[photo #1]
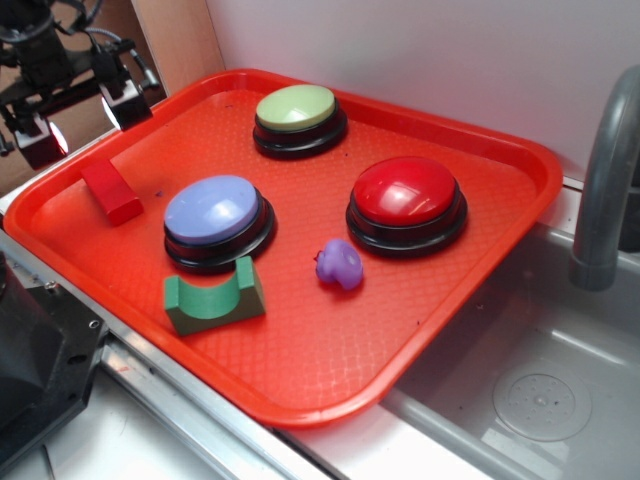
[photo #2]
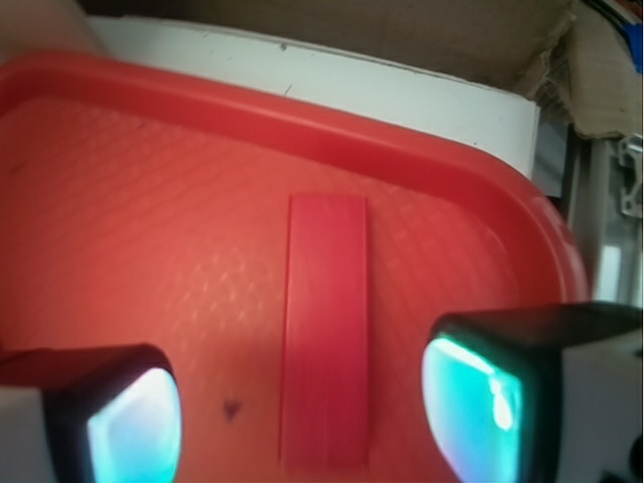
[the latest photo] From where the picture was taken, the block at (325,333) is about 115 mm away.
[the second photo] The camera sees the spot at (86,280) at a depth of 135 mm.
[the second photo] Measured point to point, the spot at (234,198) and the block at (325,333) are 68 mm apart.
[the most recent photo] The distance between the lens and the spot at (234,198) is 141 mm.
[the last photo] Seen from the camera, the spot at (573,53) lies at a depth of 136 mm.
